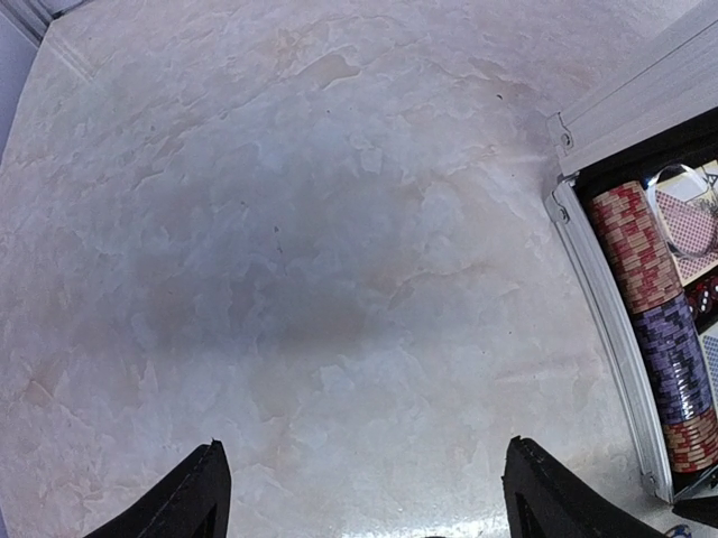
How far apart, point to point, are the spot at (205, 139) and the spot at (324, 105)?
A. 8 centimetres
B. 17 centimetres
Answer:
A. 8 centimetres
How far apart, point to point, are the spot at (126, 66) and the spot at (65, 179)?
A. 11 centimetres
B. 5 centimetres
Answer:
A. 11 centimetres
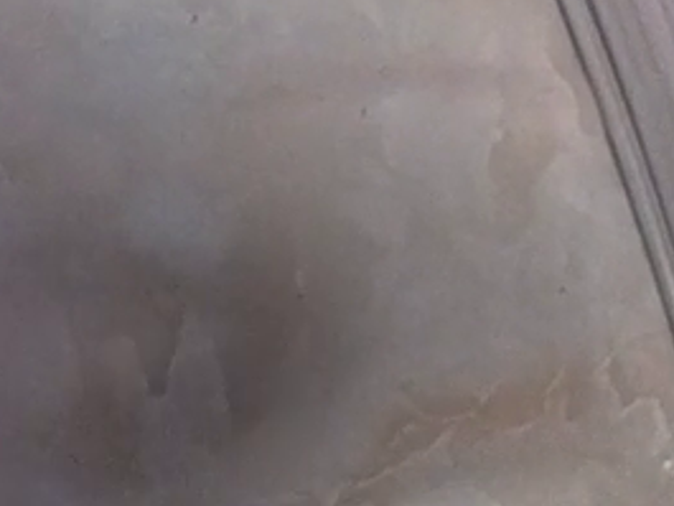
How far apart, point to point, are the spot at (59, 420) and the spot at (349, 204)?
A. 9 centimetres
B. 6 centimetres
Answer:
B. 6 centimetres
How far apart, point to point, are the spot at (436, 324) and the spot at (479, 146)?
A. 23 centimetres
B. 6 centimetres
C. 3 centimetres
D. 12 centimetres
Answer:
C. 3 centimetres
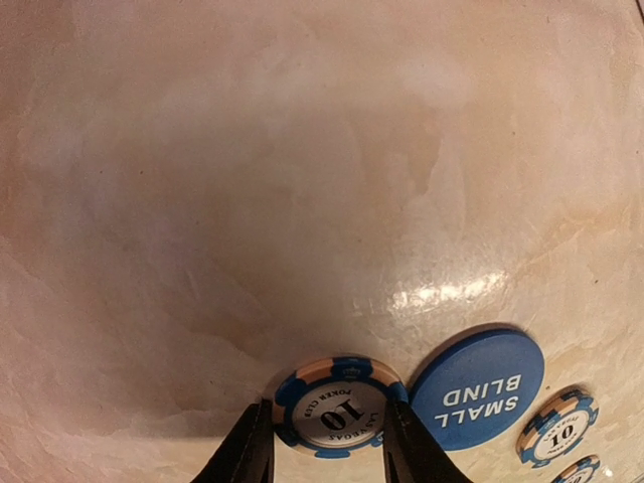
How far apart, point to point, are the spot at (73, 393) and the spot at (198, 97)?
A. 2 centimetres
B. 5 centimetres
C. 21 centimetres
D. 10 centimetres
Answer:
D. 10 centimetres
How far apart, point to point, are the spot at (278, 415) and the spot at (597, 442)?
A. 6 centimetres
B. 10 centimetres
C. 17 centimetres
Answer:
C. 17 centimetres
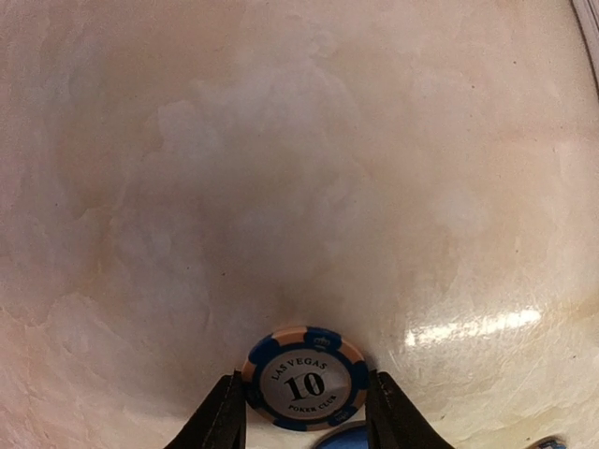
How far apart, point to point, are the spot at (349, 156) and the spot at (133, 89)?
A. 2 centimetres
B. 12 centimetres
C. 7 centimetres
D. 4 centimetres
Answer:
C. 7 centimetres
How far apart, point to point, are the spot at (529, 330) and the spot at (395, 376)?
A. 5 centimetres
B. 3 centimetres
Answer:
A. 5 centimetres
